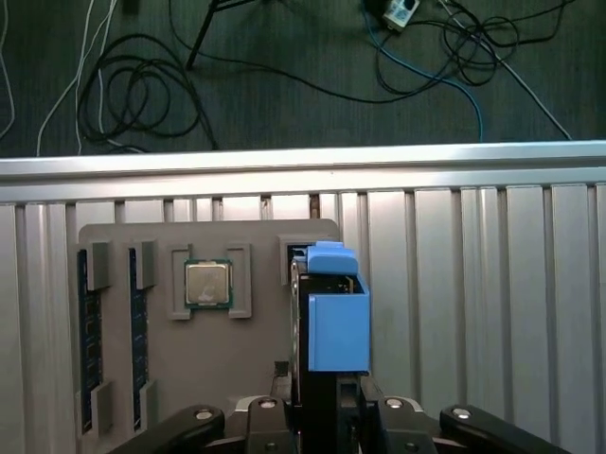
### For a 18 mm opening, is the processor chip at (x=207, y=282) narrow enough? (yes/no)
No.

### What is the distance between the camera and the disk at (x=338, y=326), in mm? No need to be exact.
117

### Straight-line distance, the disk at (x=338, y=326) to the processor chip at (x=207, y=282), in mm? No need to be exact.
189

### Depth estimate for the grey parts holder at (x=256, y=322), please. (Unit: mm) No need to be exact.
298

